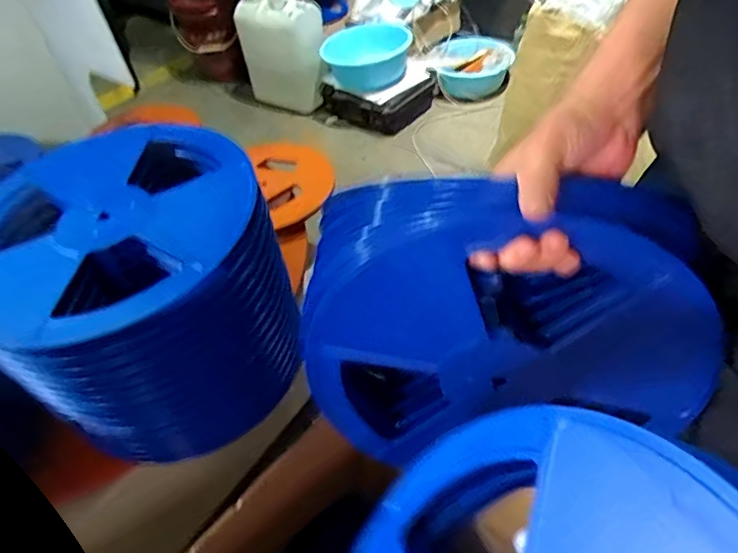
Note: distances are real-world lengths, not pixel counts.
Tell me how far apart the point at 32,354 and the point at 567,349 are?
448 millimetres

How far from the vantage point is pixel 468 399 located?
0.438 meters

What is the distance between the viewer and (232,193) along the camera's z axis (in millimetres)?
525

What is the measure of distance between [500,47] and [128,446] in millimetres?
1904

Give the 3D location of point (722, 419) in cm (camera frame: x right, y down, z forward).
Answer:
(28.1, 11.4, 39.5)

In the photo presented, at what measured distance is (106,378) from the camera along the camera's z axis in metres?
0.471

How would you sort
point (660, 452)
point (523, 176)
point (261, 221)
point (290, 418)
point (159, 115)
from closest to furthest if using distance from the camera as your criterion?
1. point (660, 452)
2. point (523, 176)
3. point (261, 221)
4. point (290, 418)
5. point (159, 115)

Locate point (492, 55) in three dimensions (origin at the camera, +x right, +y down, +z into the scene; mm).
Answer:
(478, -853, 1919)

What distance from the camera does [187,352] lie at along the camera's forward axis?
50.1cm

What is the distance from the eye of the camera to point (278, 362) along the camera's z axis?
61.5cm

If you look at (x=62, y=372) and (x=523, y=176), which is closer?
(x=523, y=176)

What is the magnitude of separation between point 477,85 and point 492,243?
1.772m

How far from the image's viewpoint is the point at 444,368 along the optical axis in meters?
0.425

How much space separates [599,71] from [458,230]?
141 mm

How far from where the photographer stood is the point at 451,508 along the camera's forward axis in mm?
333

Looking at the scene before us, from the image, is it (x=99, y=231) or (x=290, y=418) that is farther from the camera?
(x=290, y=418)

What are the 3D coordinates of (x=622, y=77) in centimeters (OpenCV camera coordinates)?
(16.7, -13.1, 32.6)

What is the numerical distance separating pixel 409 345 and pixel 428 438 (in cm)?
11.9

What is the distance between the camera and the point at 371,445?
500mm

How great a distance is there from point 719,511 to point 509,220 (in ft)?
0.645

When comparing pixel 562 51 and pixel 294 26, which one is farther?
pixel 294 26

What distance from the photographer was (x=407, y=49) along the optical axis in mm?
1849

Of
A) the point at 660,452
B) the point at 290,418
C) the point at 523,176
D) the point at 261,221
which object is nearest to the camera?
the point at 660,452
